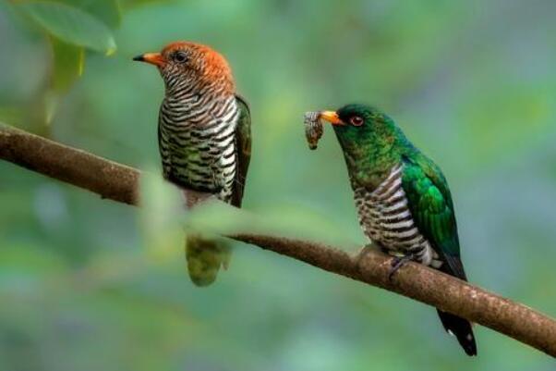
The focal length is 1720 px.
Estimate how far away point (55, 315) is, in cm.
49.3
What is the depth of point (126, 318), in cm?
49.7
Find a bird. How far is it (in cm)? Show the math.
Pixel: (401, 198)
Edge pixels: (349, 105), (475, 353)
Apparent size = √((475 − 349)² + (353 − 105)²) = 278 px
Physical size ≈ 15.3 cm
Depth = focal length × physical size / apparent size = 1720 × 15.3 / 278 = 94.7 cm
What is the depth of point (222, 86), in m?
1.015
